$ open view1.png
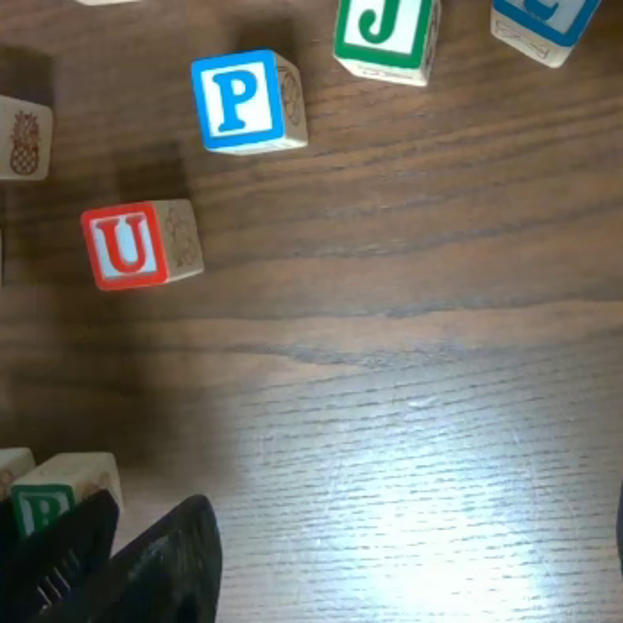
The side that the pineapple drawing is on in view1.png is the left.
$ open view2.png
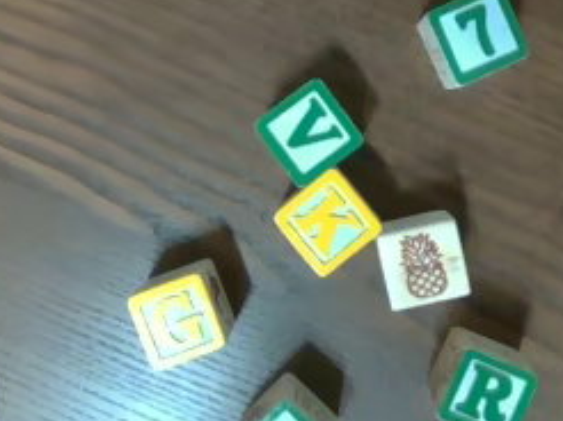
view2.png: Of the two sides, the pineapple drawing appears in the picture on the right.
